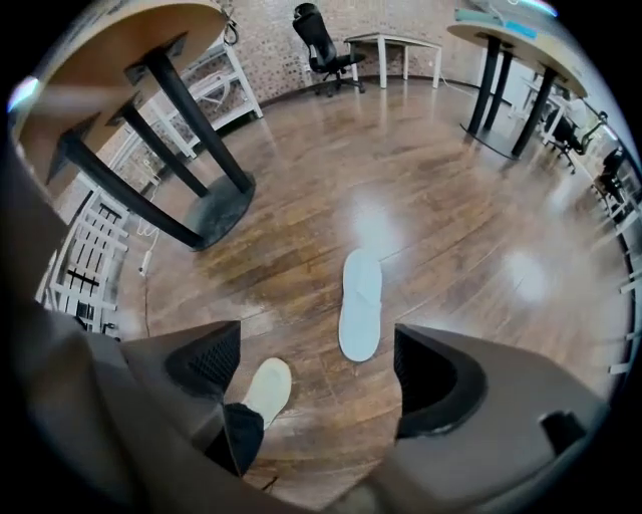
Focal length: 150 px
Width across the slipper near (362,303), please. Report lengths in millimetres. roughly 108 mm
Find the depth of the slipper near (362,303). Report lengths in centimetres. roughly 39.9 cm
